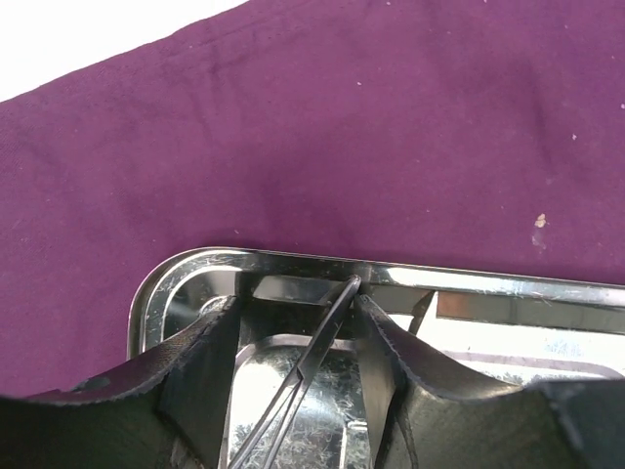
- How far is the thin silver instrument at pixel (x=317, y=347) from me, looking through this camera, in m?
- 0.143 m
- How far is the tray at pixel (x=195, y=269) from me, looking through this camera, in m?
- 0.145 m
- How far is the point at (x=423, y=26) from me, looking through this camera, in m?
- 0.136 m
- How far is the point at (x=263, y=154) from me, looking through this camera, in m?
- 0.143 m
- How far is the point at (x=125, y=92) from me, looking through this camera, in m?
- 0.142 m
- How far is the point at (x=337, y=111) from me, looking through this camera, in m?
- 0.140 m
